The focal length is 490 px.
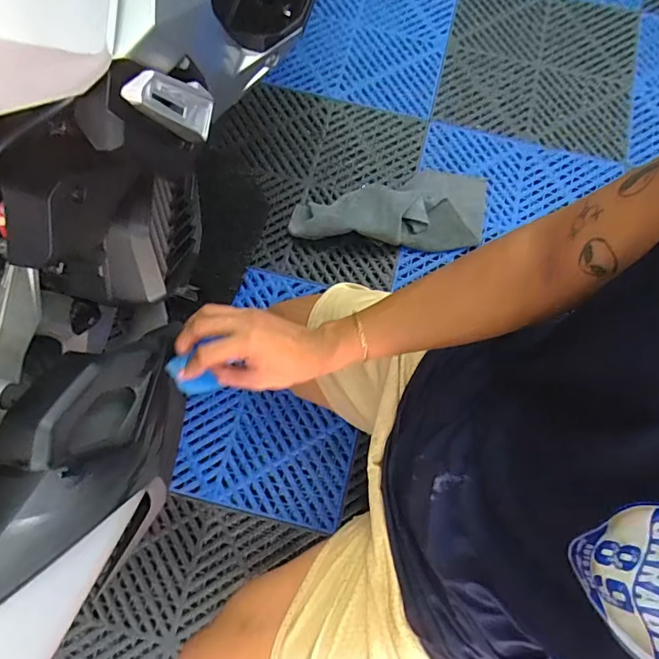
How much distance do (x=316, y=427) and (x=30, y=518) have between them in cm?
51.4

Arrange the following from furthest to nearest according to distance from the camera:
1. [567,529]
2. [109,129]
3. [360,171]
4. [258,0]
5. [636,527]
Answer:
[360,171] > [258,0] > [109,129] > [567,529] > [636,527]

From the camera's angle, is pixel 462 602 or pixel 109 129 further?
pixel 462 602

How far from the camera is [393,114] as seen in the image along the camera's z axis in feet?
3.277

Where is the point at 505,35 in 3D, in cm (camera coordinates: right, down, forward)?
(38.9, -65.0, 107.9)

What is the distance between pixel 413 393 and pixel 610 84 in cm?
90.3

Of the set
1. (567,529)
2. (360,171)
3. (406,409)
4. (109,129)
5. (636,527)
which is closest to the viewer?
(636,527)

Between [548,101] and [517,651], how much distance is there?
1.007 metres

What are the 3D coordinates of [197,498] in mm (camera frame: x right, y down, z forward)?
(-209, 269, 773)

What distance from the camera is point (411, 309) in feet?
1.521

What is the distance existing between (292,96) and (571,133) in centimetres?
57.9

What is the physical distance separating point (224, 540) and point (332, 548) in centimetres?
27.5

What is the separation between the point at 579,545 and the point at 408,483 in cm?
22.9

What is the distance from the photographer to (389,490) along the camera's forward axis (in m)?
0.527

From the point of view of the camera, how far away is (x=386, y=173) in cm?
94.5

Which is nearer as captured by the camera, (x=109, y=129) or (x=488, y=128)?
(x=109, y=129)

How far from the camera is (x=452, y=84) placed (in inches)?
40.46

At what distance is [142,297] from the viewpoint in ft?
1.608

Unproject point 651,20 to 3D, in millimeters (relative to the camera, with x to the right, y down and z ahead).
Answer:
(718, -690, 1087)

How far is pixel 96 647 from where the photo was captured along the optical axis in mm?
715

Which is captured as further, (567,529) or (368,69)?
(368,69)

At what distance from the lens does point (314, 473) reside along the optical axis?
30.97 inches

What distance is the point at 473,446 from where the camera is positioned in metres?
0.464
